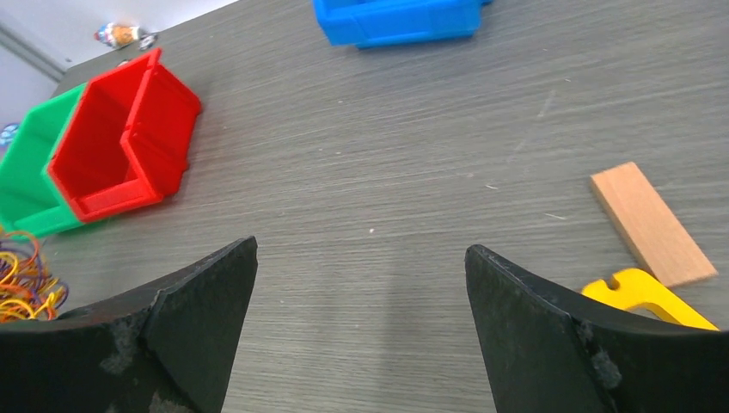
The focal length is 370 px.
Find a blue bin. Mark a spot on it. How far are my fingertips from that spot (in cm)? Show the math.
Where the fingertips would meet: pixel (358, 250), depth ~ 14.9 cm
Blue bin: pixel (368, 23), depth ~ 34.4 cm
Ahead = object depth - fingertip depth = 34.4 - 14.9 = 19.5 cm
Right of the fingertips ~ 0.5 cm
Down from the fingertips ~ -18.8 cm
Straight-line distance = sqrt(ahead**2 + right**2 + down**2) = sqrt(19.5**2 + 0.5**2 + (-18.8)**2) = 27.1 cm
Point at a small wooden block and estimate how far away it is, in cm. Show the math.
Location: (666, 251)
Edges: (605, 170), (689, 281)
Size in pixels = sqrt((689 - 605)**2 + (281 - 170)**2) = 139 px
Physical size ~ 7.5 cm
Distance from the camera = focal length * physical size / size in pixels = 370 * 7.5 / 139 = 20.0 cm
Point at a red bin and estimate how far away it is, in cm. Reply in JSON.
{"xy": [117, 165], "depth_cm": 46.3}
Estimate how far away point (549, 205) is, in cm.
24.8
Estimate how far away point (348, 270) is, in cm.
28.7
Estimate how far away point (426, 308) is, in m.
0.250
